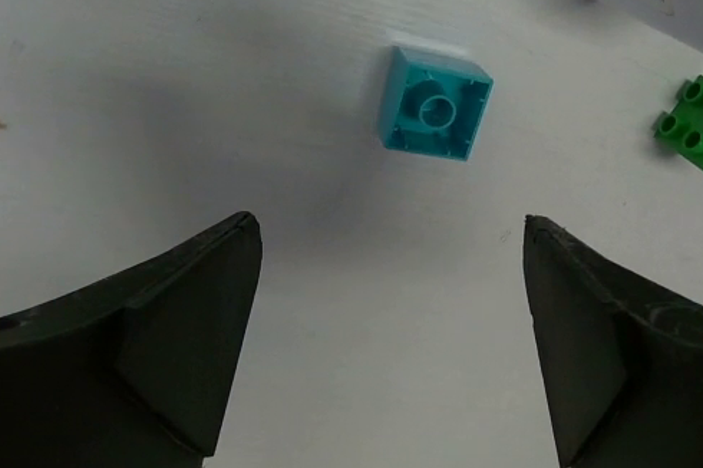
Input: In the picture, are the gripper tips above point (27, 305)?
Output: yes
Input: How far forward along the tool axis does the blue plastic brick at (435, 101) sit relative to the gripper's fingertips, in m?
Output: 0.060 m
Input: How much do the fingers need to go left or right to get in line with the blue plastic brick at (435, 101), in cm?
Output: right 1.4 cm
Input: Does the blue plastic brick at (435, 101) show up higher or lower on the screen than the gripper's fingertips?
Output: higher
